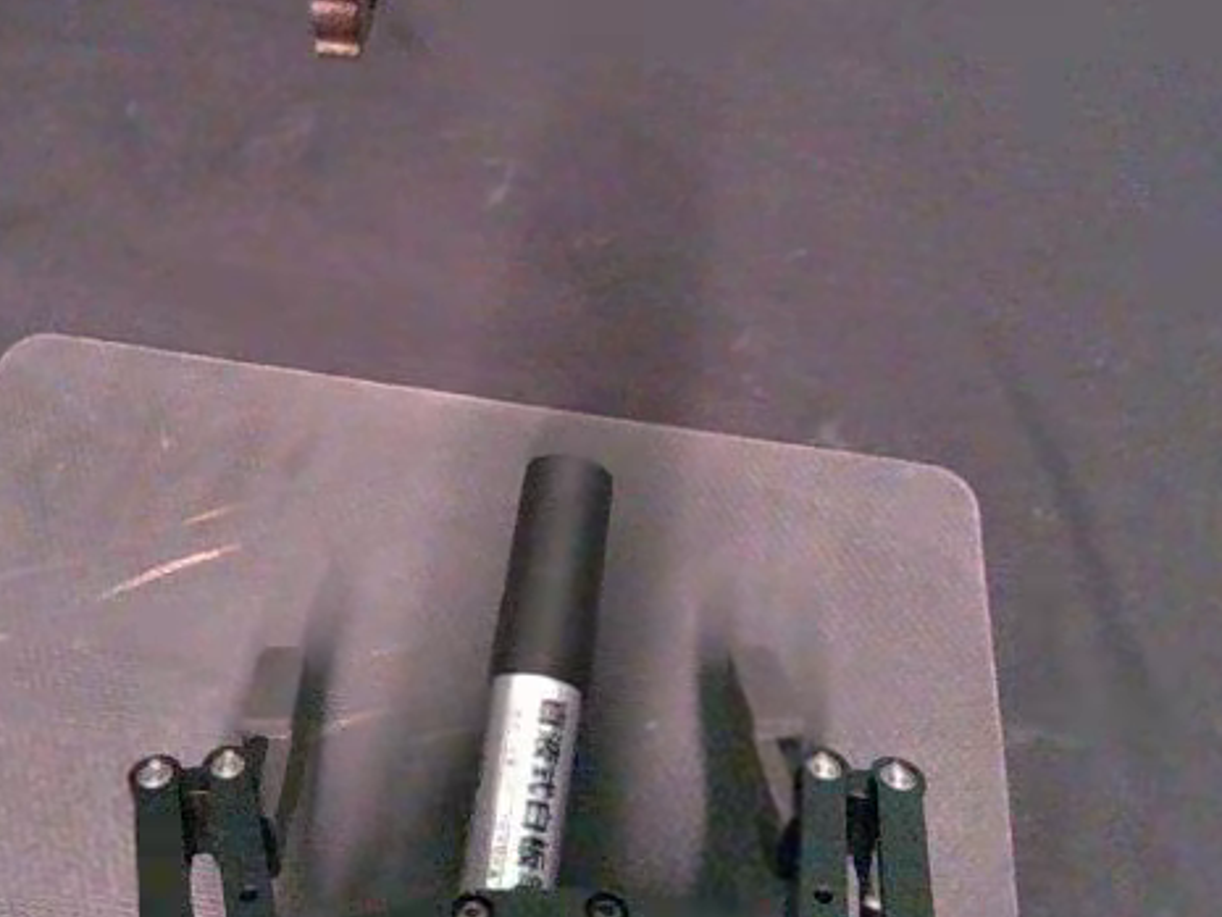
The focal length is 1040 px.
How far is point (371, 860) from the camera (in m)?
0.186
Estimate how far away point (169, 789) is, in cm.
13.6
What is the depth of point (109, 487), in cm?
23.0
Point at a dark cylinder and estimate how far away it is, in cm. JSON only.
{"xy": [547, 613], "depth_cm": 19.2}
